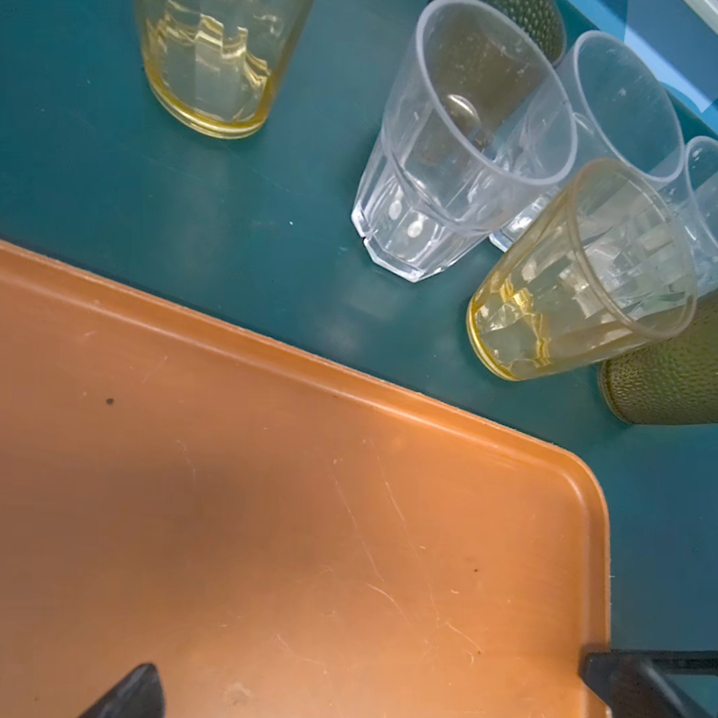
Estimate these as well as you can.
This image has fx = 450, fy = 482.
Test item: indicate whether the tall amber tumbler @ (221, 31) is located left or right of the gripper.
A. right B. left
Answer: B. left
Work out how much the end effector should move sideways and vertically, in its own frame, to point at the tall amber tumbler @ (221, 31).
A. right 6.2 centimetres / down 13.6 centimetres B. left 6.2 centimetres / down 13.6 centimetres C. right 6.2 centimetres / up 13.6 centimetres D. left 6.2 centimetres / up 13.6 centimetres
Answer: D. left 6.2 centimetres / up 13.6 centimetres
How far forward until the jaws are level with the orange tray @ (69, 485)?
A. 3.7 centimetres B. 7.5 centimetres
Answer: B. 7.5 centimetres
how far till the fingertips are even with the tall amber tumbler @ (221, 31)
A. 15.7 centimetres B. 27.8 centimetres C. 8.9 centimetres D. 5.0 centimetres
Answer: A. 15.7 centimetres
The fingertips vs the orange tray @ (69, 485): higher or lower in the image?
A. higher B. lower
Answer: B. lower
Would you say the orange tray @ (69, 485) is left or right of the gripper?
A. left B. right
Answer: A. left
